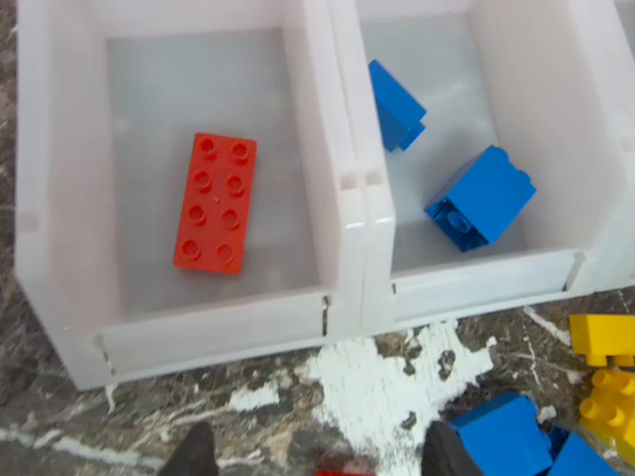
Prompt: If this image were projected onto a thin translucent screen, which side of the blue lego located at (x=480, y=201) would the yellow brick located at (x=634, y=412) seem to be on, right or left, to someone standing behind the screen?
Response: Left

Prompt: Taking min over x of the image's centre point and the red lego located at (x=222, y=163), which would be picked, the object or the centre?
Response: The object

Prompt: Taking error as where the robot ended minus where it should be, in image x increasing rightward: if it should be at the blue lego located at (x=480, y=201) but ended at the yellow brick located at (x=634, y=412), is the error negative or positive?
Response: Positive

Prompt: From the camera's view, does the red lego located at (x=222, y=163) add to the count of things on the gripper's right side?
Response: No

